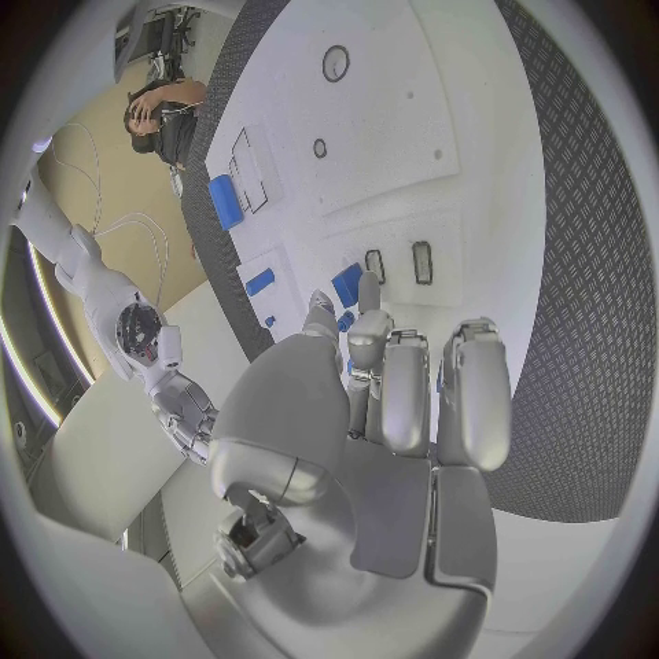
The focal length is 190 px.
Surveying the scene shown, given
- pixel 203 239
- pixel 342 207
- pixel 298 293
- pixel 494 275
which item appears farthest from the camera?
pixel 203 239

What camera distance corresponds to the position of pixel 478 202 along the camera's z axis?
73 mm

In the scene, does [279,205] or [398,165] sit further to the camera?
[279,205]

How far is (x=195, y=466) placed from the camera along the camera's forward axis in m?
1.082

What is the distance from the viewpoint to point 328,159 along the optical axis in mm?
112

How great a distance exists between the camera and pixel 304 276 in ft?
0.665

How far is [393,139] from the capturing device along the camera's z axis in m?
0.081

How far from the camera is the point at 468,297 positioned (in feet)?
0.338

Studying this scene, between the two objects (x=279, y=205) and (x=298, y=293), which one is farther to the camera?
(x=298, y=293)

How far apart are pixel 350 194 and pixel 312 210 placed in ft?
0.151

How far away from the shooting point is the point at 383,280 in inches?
5.26

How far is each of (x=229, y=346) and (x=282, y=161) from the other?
147.3 cm

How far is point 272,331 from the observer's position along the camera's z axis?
1.025 feet

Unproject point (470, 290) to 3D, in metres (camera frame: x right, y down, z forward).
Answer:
(0.089, -0.021, 0.100)

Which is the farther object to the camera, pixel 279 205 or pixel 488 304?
pixel 279 205

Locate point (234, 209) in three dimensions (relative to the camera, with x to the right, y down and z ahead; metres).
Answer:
(-0.130, -0.130, 0.207)

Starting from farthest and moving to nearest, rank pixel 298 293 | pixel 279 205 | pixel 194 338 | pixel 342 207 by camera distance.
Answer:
pixel 194 338 → pixel 298 293 → pixel 279 205 → pixel 342 207

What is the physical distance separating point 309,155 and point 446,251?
0.114 m

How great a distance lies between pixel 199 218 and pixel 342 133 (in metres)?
0.441

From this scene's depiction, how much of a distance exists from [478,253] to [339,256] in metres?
0.104

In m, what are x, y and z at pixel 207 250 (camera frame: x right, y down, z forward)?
(-0.326, -0.170, 0.406)

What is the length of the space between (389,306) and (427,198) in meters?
0.076

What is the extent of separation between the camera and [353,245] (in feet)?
0.450
